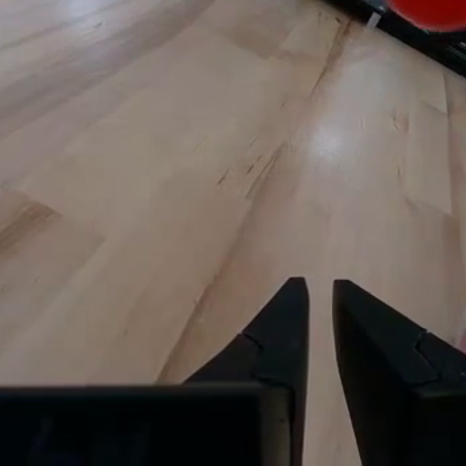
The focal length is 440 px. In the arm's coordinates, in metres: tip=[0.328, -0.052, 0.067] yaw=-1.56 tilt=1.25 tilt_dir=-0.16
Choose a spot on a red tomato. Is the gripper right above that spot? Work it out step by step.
Red tomato: at (441, 6)
Going straight down, the gripper lands at: (220, 424)
Offset right in the picture: about 0.032 m
Offset up in the picture: about 0.122 m
Picture right, in the arm's axes = (cos(yaw), sin(yaw)) = (cos(-1.56), sin(-1.56)) = (0.011, -1.000)
Picture up, in the arm's axes = (-sin(yaw), cos(yaw)) = (1.000, 0.011)
Move = offset right * picture right + offset up * picture up = 0.032 * (0.011, -1.000) + 0.122 * (1.000, 0.011) = (0.122, -0.031) m
Goal = tip + move = (0.328, -0.052) + (0.122, -0.031) = (0.450, -0.083) m
Distance to move = sqrt(0.122^2 + (-0.031)^2) = 0.126 m
Lined up (within 0.02 m)? 0.126 >= 0.02, so no
